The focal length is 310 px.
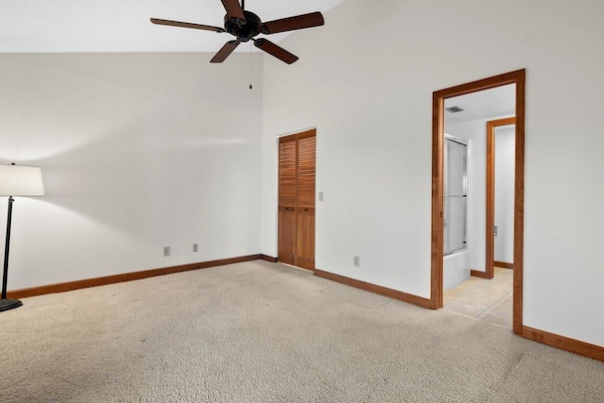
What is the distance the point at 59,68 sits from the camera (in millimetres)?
3557

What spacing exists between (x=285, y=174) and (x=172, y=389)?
3.64 m

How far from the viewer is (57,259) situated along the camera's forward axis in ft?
11.8

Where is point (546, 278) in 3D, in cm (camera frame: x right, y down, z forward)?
(188, 59, 242)

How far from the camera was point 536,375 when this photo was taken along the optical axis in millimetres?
1999

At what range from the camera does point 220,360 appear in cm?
215

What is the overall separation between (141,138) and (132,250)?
1.49 m

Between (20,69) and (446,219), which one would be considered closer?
(20,69)

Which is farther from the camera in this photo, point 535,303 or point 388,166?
point 388,166

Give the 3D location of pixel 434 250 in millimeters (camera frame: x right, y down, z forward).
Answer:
(1310, 481, 3109)

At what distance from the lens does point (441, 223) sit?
3.10 metres

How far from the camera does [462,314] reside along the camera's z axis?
3.03 m

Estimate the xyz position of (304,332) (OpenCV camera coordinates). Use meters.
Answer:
(0.02, 1.08, 2.59)

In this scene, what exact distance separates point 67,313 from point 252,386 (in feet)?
7.33

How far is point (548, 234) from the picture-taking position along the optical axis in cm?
240

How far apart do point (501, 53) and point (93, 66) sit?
437cm

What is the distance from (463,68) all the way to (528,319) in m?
2.23

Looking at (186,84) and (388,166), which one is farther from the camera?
(186,84)

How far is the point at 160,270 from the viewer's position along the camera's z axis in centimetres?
434

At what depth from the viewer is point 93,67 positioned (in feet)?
12.4

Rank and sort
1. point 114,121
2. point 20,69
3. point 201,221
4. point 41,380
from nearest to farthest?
point 41,380 → point 20,69 → point 114,121 → point 201,221

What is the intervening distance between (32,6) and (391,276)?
4.36 metres

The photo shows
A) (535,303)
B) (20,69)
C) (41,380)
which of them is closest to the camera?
(41,380)
